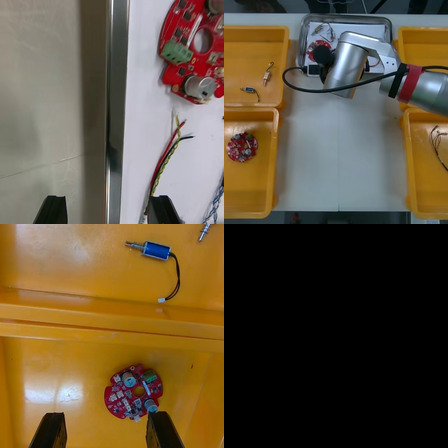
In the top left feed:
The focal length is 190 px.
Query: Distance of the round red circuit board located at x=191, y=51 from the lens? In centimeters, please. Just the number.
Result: 14.0
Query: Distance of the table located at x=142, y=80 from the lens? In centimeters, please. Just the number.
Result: 13.9
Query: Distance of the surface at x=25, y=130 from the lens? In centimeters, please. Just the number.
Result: 11.2
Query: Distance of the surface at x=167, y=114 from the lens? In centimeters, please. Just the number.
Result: 16.2
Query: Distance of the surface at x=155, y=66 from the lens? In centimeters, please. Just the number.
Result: 14.1
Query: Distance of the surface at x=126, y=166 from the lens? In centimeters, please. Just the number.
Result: 15.8
